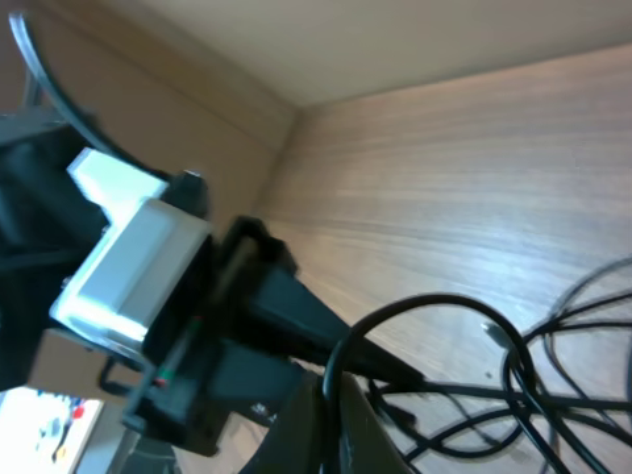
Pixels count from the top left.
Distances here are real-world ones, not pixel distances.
measured distance the spot at pixel <187, 33> to the spot at pixel <249, 174>:
12 in
measured distance the spot at pixel <28, 295> to the spot at pixel <202, 362>:
4 in
measured distance the spot at pixel <520, 260> to the spot at pixel <312, 331>:
13 in
distant one of the spot at pixel <249, 174>, the spot at pixel <202, 362>:
the spot at pixel <249, 174>
foreground pick, the spot at pixel <107, 453> vs the spot at pixel <520, 260>:
the spot at pixel <520, 260>
larger camera distance the spot at pixel <187, 33> or the spot at pixel <312, 331>:
the spot at pixel <187, 33>
depth reading for the spot at pixel <28, 295>:
8 in
